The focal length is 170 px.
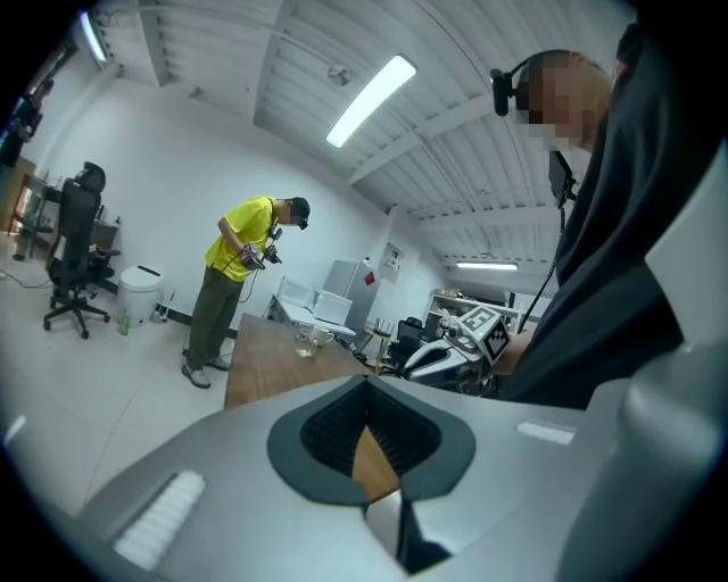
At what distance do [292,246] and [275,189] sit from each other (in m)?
0.80

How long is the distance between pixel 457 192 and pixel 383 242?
4.491 ft

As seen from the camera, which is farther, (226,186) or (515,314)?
(515,314)

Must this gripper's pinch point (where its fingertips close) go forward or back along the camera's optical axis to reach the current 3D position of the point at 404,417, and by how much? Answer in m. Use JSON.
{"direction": "back", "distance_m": 0.041}

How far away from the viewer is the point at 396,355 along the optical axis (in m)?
2.80

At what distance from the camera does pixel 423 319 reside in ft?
12.70

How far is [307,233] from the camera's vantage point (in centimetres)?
223.4

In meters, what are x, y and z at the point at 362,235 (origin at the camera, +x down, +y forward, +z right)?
(-0.877, 2.716, -0.014)

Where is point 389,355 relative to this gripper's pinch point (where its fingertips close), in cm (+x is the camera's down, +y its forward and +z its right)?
(109.8, 276.2, 45.4)

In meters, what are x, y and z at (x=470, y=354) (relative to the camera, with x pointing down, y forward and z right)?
(0.106, 0.246, 0.176)

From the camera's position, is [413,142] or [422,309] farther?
[422,309]

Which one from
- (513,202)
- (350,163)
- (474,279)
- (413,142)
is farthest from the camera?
(474,279)

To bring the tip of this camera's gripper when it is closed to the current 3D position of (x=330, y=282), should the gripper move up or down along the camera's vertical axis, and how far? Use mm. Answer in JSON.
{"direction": "up", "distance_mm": 153}

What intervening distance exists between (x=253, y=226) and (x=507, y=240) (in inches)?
141.82

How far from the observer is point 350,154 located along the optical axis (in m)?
2.06

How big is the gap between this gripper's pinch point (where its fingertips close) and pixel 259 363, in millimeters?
531

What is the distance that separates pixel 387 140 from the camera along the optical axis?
5.533 ft

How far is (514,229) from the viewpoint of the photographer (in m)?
2.10

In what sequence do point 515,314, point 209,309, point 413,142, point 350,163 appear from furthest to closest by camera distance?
point 515,314
point 350,163
point 413,142
point 209,309

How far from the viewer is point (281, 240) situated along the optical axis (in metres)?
2.06

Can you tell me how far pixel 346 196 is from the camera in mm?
2486

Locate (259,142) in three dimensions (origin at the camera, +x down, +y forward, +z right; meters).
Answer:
(-1.982, 1.672, -1.387)

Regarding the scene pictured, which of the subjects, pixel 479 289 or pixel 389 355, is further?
pixel 479 289

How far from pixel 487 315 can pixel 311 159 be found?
285.2cm

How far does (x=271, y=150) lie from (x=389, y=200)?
2.06m

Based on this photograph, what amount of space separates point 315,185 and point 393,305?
235.8 cm

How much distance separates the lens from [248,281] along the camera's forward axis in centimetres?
191.1
